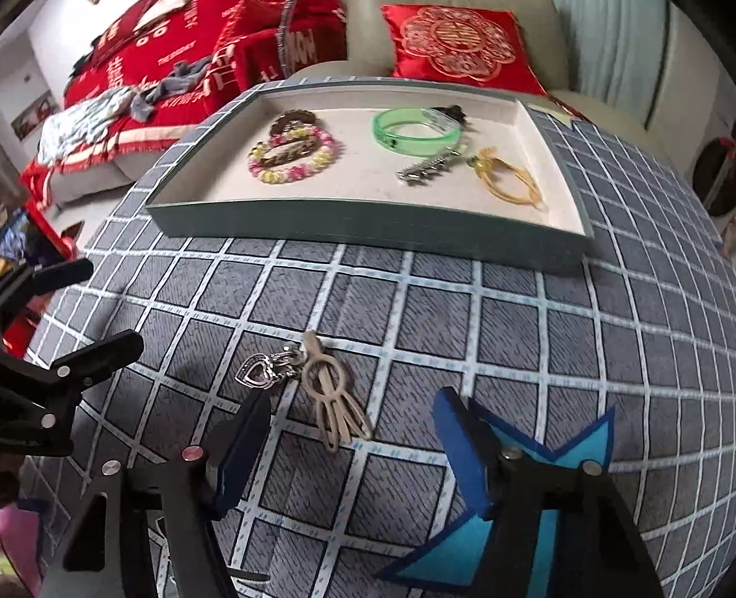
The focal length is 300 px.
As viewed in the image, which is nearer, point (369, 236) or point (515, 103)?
point (369, 236)

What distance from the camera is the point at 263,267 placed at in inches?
6.71

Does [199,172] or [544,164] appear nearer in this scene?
[544,164]

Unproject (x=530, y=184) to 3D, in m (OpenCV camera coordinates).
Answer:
(0.124, -0.088, 0.193)

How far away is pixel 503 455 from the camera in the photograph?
7.0 centimetres

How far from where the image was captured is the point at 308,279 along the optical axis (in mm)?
163

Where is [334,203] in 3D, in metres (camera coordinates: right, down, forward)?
(-0.017, -0.048, 0.147)

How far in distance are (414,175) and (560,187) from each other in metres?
0.10

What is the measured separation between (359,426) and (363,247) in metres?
0.10

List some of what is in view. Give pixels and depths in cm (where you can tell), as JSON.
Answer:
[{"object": "silver heart charm", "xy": [260, 374], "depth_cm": 13.5}, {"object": "green bangle", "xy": [415, 130]}, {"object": "yellow hair tie", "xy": [510, 179]}, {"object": "grey tray", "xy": [358, 223], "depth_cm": 15.6}, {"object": "beige hair clip", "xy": [331, 399], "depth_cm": 12.5}, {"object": "silver clip", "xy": [424, 169], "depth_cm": 19.8}]

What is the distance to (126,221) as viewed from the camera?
225 millimetres

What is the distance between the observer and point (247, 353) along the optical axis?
142 mm

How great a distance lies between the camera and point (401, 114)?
24.3 cm

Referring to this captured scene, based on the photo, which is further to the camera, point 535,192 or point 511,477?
point 535,192

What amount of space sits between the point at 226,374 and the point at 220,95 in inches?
35.61

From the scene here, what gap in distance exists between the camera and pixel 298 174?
0.21 m

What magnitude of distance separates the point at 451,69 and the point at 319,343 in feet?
2.56

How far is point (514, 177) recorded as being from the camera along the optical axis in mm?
203
